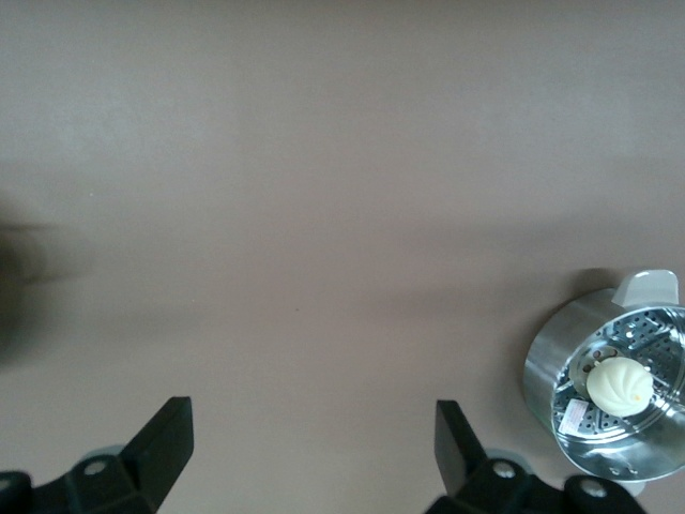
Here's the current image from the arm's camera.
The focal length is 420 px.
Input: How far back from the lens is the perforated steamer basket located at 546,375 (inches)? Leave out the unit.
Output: 20.3
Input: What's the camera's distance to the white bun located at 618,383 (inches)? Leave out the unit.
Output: 20.9
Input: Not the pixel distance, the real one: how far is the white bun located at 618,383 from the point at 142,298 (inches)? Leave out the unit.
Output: 24.3
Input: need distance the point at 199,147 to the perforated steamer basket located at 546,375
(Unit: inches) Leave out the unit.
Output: 19.9
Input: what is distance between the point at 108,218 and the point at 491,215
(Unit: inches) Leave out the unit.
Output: 18.5
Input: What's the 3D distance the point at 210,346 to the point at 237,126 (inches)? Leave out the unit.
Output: 10.9
